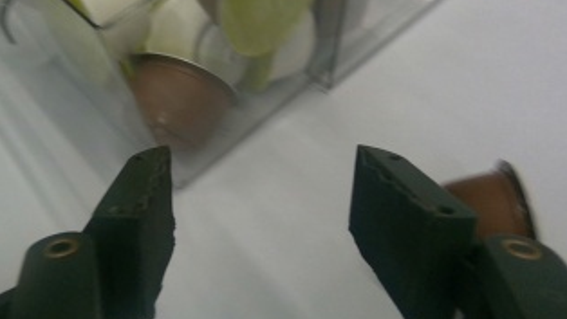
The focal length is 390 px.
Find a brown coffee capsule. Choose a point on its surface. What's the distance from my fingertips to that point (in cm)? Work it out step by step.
Where the fingertips would meet: pixel (259, 183), depth ≈ 11.2 cm
Brown coffee capsule: pixel (185, 100), depth ≈ 16.6 cm
Ahead = object depth - fingertip depth = 16.6 - 11.2 = 5.4 cm
Right of the fingertips ≈ -2.7 cm
Down from the fingertips ≈ -3.1 cm
Total distance = √(ahead² + right² + down²) = √(5.4² + (-2.7)² + (-3.1)²) = 6.8 cm
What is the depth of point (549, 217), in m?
0.167
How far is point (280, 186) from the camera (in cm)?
18.5
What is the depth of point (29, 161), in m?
0.206
